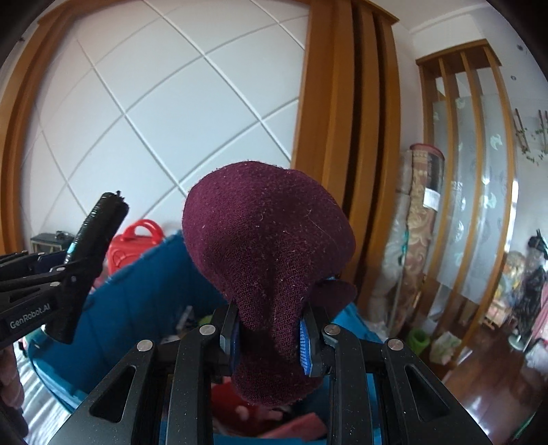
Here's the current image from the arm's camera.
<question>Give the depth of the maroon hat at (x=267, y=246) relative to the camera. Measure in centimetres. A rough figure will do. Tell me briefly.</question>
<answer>Estimated at 10 cm.</answer>
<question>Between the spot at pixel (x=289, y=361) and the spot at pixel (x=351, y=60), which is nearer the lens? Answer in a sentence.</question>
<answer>It looks like the spot at pixel (x=289, y=361) is nearer.</answer>
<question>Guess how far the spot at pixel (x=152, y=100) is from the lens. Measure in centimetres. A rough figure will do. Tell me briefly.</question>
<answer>64 cm from the camera.</answer>
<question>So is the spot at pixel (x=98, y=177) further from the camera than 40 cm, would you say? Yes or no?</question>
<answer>Yes</answer>
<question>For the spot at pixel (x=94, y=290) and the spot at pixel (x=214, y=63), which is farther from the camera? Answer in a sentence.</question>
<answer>The spot at pixel (x=214, y=63) is further away.</answer>
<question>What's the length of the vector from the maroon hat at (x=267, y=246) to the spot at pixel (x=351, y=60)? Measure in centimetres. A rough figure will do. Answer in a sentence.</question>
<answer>They're about 98 cm apart.</answer>
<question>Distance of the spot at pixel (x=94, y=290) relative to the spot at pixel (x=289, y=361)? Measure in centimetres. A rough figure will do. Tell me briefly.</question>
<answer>About 28 cm, straight-line.</answer>
